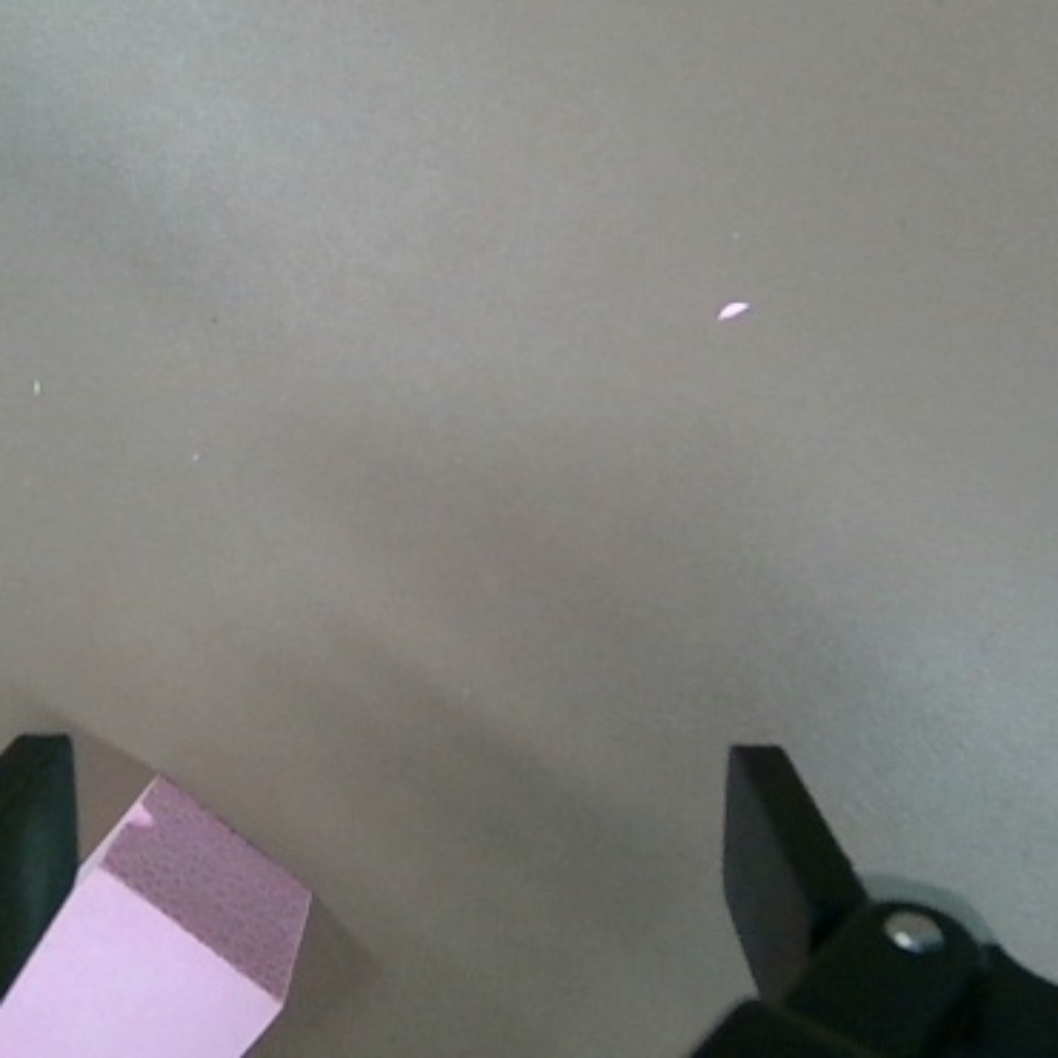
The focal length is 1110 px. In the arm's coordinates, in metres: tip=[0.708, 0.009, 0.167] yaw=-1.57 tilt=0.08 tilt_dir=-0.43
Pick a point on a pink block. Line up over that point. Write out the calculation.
Pink block: pixel (167, 956)
Spot straight below the gripper: (421, 582)
Offset right in the picture ~ -0.066 m
Offset up in the picture ~ -0.083 m
Picture right, in the arm's axes = (cos(yaw), sin(yaw)) = (cos(-1.57), sin(-1.57)) = (0.001, -1.000)
Picture up, in the arm's axes = (-sin(yaw), cos(yaw)) = (1.000, 0.001)
Move = offset right * picture right + offset up * picture up = -0.066 * (0.001, -1.000) + (-0.083) * (1.000, 0.001) = (-0.083, 0.066) m
Target = tip + move = (0.708, 0.009) + (-0.083, 0.066) = (0.625, 0.075) m
Distance to move = sqrt((-0.083)**2 + 0.066**2) = 0.106 m
Already lined up (within 0.02 m)? 0.106 >= 0.02, so no
